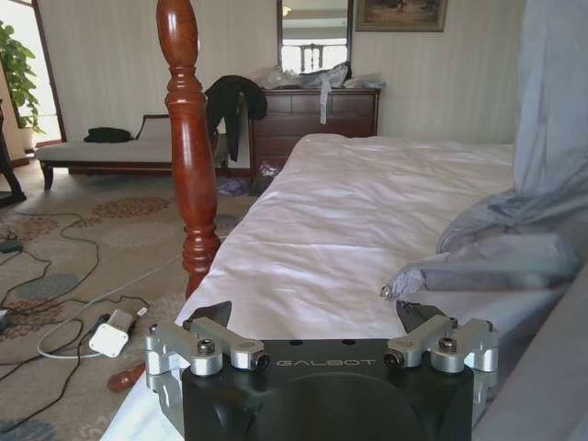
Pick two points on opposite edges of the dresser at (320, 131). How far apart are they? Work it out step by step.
Physical size ≈ 116.1 cm
Opposite edges: (249, 134), (376, 129)
Size in the image = sqrt((376 - 249)^2 + (134 - 129)^2) = 127 px
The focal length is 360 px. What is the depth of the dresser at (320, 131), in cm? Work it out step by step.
Distance from the camera = focal length * physical size / size in the image = 360 * 116.1 / 127 = 329.1 cm
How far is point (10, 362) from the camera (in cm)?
119.9
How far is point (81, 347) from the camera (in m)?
1.268
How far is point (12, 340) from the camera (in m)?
1.305
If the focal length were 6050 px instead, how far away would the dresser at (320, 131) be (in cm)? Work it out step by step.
Distance from the camera = focal length * physical size / size in the image = 6050 * 116.1 / 127 = 5530.7 cm
